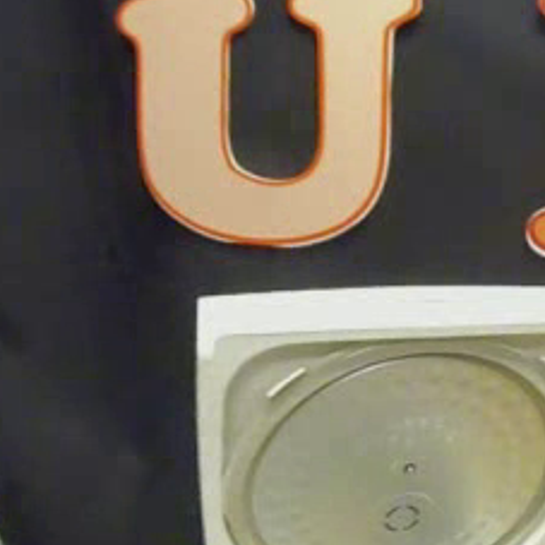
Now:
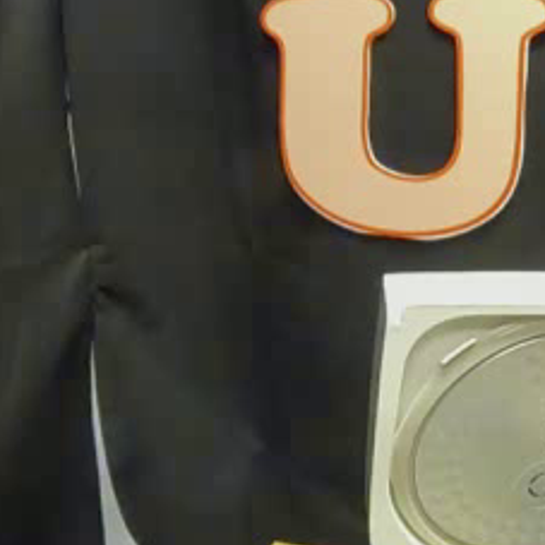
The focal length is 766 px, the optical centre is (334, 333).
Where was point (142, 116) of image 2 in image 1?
out of view
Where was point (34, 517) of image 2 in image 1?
out of view
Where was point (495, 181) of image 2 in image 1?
[362, 181]
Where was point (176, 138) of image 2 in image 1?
[33, 147]
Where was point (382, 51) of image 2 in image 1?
[241, 49]
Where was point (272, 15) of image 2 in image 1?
[128, 15]
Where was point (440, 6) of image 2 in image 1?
out of view
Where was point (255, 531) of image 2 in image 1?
out of view
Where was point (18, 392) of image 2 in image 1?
out of view
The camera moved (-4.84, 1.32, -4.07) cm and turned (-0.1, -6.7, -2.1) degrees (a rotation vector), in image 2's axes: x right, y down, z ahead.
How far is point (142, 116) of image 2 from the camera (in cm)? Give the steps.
Same point in image 1: out of view, so can't triangulate
Depth ≈ 89.0 cm
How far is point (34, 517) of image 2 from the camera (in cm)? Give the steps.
Same point in image 1: out of view, so can't triangulate
Depth ≈ 89.9 cm
